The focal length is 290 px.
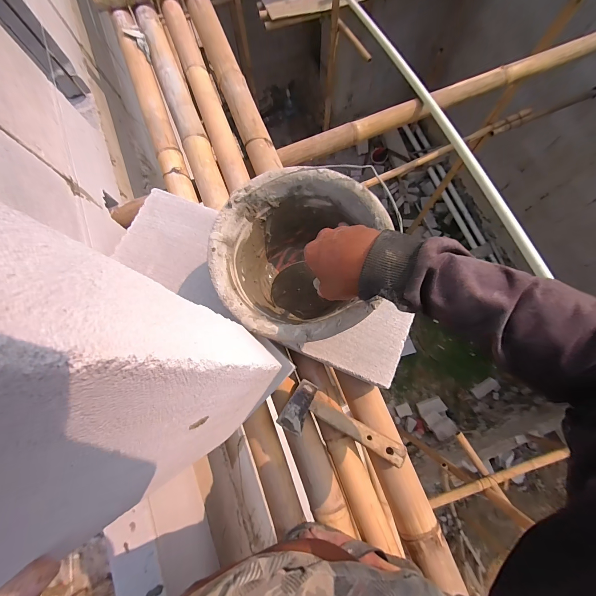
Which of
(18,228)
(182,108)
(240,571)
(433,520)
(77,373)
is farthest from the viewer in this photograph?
(182,108)

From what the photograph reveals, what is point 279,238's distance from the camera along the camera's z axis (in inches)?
20.90

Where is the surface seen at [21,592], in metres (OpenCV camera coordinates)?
(-0.143, 0.153, 0.148)

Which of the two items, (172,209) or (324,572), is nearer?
(324,572)

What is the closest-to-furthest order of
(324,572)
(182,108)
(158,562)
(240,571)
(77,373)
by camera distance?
1. (77,373)
2. (240,571)
3. (324,572)
4. (158,562)
5. (182,108)

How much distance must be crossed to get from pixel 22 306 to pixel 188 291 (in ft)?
1.725

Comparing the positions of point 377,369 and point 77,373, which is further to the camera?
point 377,369

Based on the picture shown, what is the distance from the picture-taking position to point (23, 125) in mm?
513

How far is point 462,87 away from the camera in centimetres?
84.4

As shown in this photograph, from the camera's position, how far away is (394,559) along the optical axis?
19.12 inches

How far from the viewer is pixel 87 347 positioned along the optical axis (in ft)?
0.235

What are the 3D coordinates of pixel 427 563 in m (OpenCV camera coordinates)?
(0.223, 0.456, 0.491)

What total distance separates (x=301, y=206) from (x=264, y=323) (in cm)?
21.2

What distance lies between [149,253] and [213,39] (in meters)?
0.685

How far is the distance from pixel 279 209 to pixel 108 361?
42.0 centimetres

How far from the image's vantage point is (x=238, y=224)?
0.429 m

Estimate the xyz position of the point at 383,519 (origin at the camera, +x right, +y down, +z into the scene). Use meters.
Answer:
(0.158, 0.409, 0.528)

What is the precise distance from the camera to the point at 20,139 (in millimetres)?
494

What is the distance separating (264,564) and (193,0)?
4.302 ft

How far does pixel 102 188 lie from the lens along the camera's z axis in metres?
0.720

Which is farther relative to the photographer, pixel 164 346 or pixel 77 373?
pixel 164 346

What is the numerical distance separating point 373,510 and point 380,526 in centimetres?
2.6

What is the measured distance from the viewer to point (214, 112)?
754mm
